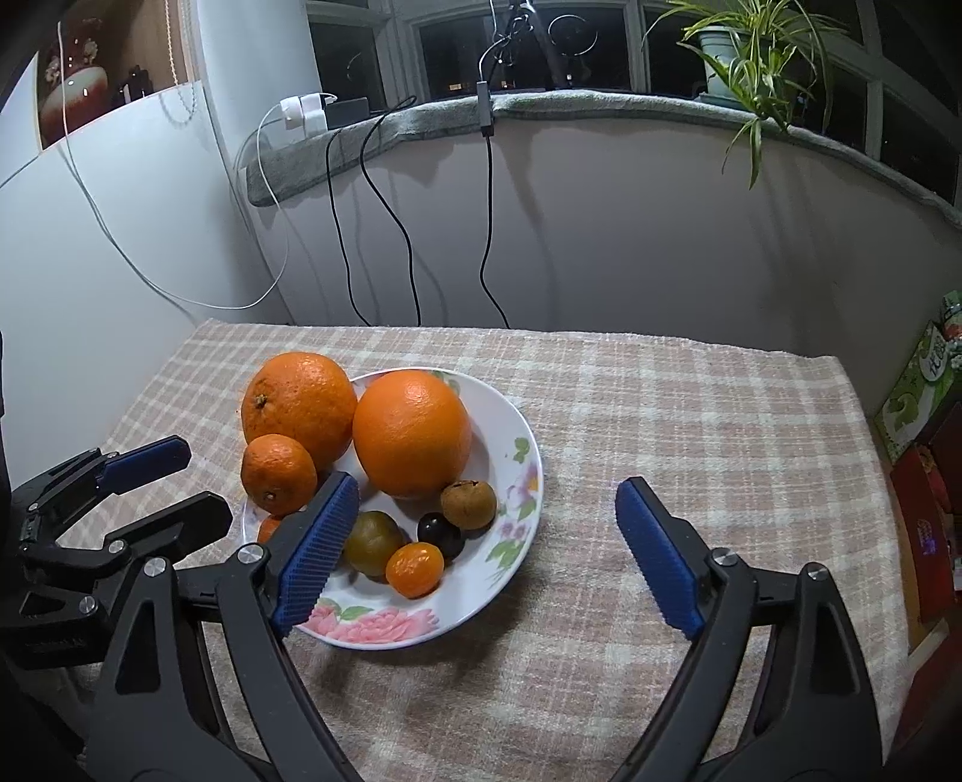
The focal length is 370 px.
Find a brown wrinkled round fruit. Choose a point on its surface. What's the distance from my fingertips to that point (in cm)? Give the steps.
Where the fingertips would meet: pixel (488, 482), depth ≈ 12.9 cm
Brown wrinkled round fruit: pixel (469, 503), depth ≈ 16.8 cm
Forward = object depth − fingertip depth = 16.8 − 12.9 = 3.9 cm
Right of the fingertips ≈ -0.9 cm
Down from the fingertips ≈ 2.2 cm
Straight-line distance = √(forward² + right² + down²) = √(3.9² + (-0.9)² + 2.2²) = 4.6 cm
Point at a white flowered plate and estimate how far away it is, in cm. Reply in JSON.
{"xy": [359, 612], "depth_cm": 14.4}
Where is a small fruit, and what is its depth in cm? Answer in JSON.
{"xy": [278, 476], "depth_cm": 14.5}
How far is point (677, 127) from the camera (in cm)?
28.3
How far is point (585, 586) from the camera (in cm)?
16.0
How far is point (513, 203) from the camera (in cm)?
40.7
